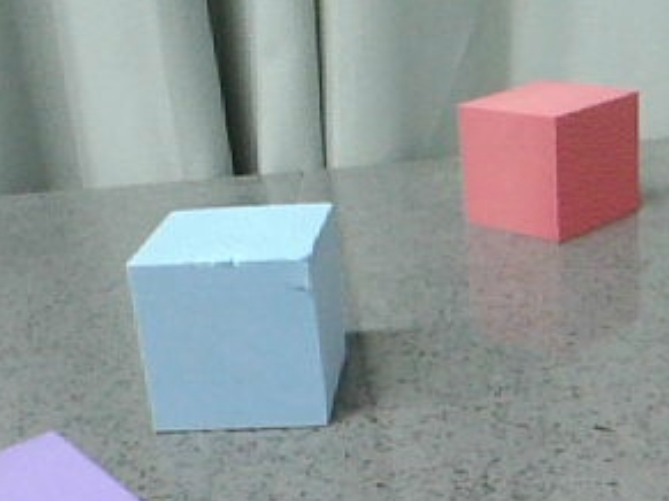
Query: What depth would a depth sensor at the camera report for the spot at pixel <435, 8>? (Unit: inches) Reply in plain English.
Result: From the lens, the spot at pixel <435, 8> is about 27.3 inches away.
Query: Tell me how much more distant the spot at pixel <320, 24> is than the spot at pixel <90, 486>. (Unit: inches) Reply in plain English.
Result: The extra depth of the spot at pixel <320, 24> over the spot at pixel <90, 486> is 18.0 inches.
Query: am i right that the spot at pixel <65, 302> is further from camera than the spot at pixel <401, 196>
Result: no
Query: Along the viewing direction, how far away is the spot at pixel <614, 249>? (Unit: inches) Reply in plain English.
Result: The scene depth at the spot at pixel <614, 249> is 20.2 inches.
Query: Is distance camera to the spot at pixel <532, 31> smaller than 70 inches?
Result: yes
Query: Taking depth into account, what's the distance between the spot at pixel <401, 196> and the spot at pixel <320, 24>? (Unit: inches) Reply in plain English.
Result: Between the spot at pixel <401, 196> and the spot at pixel <320, 24>, the distance is 5.1 inches.
